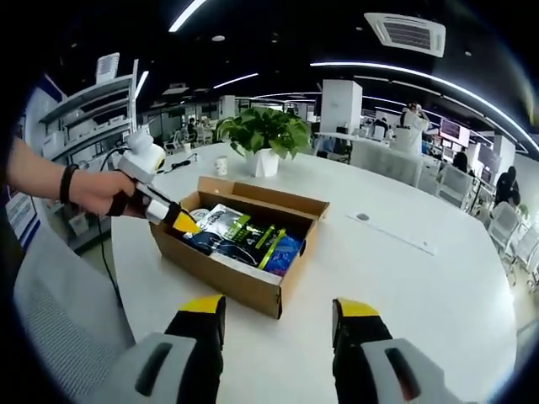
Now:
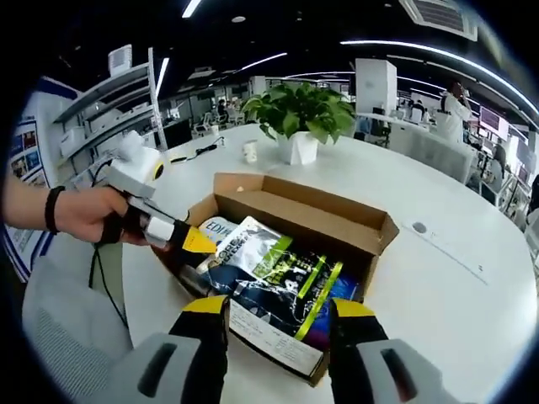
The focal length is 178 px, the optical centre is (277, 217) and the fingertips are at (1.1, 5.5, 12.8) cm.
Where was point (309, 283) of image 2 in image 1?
[262, 240]
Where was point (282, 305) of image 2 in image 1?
[244, 253]
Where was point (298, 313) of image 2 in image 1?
[256, 258]
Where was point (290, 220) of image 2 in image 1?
[253, 204]
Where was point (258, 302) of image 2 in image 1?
[228, 252]
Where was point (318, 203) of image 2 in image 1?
[276, 200]
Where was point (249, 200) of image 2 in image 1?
[224, 195]
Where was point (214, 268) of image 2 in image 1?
[196, 235]
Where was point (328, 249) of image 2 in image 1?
[279, 221]
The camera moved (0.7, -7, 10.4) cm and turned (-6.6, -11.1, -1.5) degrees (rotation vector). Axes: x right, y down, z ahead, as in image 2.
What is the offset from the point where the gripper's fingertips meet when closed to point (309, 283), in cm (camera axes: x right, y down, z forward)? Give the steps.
Same point in image 1: (262, 240)
Lens distortion: small
Corrected for the turn = (262, 240) rotated by (6.6, 11.1, 1.5) degrees = (296, 219)
Parallax in y = 219 − 283 = -64 px
Pixels from centre = 219 − 217 = 2 px
Depth = (focal length × move down − pixels from centre × move ahead) / parallax = (178 × (-7) − 2 × 10.4) / (-64) = (-1246 − 20.8) / (-64) = -1266.8 / (-64) = 19.8 cm
Right of the camera ≈ 3.7 cm
Down from the camera ≈ 7.9 cm
Offset = (right, down, depth) − fingertips = (3.7, 7.9, 19.8) − (1.1, 5.5, 12.8) = (2.6, 2.4, 7.0) cm
Would closing now pinch that exact spot? no
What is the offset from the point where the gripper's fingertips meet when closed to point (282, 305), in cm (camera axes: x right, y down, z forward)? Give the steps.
Same point in image 1: (244, 253)
Lens distortion: too large to triangulate
Depth by eye ≈ 17.5 cm
Right of the camera ≈ 0.5 cm
Down from the camera ≈ 9.5 cm
Offset = (right, down, depth) − fingertips = (0.5, 9.5, 17.5) − (1.1, 5.5, 12.8) = (-0.6, 4.0, 4.7) cm
Would closing now pinch that exact spot? no
